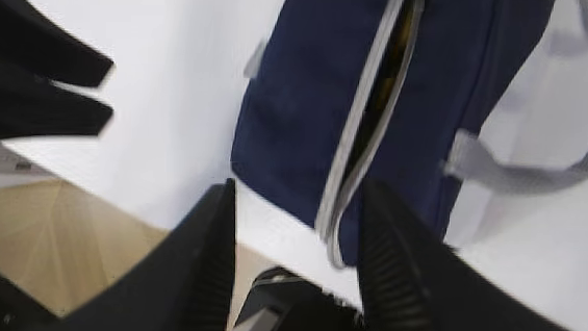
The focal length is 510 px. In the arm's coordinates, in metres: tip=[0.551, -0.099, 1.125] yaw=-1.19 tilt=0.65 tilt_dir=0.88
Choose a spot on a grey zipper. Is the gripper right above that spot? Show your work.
Grey zipper: at (326, 219)
Spot straight below the gripper: (420, 188)
Gap right in the image: about -0.032 m
Gap up in the image: about -0.012 m
Image right, in the arm's axes = (cos(yaw), sin(yaw)) = (cos(-1.19), sin(-1.19)) = (0.372, -0.928)
Image up, in the arm's axes = (-sin(yaw), cos(yaw)) = (0.928, 0.372)
Move = gap right * image right + gap up * image up = -0.032 * (0.372, -0.928) + (-0.012) * (0.928, 0.372) = (-0.023, 0.025) m
New position = tip + move = (0.551, -0.099) + (-0.023, 0.025) = (0.528, -0.074) m
Length of the move = sqrt((-0.023)^2 + 0.025^2) = 0.034 m
Lined up (within 0.02 m)? 0.034 >= 0.02, so no
